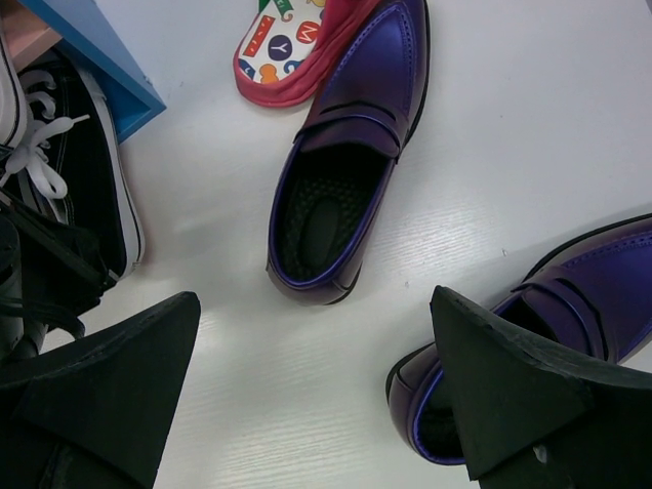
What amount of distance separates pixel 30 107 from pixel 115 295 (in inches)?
7.26

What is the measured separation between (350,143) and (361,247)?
0.253 ft

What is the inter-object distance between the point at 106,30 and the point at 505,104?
0.40 m

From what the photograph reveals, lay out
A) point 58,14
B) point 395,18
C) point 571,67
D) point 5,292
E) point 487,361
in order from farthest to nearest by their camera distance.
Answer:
point 571,67
point 395,18
point 58,14
point 5,292
point 487,361

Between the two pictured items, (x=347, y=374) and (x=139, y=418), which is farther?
(x=347, y=374)

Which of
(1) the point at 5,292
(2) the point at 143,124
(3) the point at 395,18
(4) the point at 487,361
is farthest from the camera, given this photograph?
(2) the point at 143,124

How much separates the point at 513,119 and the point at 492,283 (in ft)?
0.51

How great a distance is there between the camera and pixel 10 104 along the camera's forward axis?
0.861 feet

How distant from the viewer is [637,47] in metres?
0.37

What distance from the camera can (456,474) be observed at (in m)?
0.34

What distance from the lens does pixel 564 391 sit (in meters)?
0.07

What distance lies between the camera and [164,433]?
0.12 meters

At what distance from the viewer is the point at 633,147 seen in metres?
0.36

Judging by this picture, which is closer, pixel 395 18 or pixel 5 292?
pixel 5 292

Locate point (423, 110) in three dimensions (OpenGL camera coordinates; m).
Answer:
(0.094, 0.129, -0.388)

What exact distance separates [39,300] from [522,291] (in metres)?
0.30

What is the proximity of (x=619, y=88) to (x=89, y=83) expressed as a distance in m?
0.49

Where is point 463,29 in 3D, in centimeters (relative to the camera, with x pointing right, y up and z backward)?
(13.5, 21.1, -39.3)

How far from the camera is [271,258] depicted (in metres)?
0.28

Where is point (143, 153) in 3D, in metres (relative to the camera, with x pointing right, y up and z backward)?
(-0.192, 0.096, -0.425)

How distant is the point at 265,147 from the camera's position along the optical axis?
0.41 m

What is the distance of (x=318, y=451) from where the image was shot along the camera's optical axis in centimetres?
36.1
